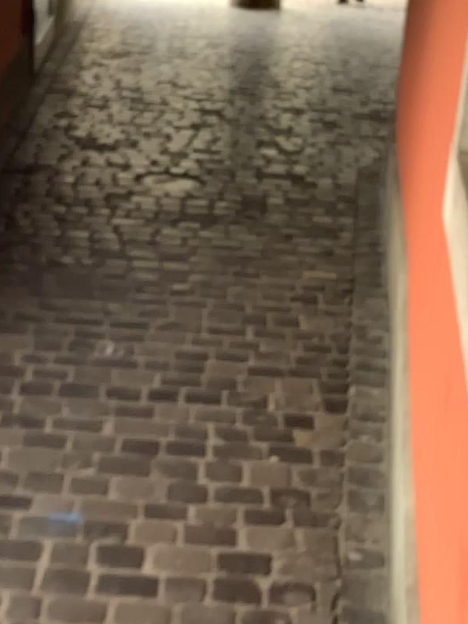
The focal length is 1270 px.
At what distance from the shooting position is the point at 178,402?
3111mm

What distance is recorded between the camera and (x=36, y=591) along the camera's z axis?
2310 millimetres

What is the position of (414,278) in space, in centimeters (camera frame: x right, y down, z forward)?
(34, -6, 241)

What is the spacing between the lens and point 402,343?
237 centimetres

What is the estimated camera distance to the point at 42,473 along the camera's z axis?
8.95 ft

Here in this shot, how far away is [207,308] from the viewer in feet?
12.2

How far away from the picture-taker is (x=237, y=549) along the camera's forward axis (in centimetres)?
250

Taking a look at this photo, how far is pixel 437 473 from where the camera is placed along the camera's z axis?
6.17ft

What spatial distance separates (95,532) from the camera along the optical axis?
252cm

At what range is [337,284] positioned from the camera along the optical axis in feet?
13.1
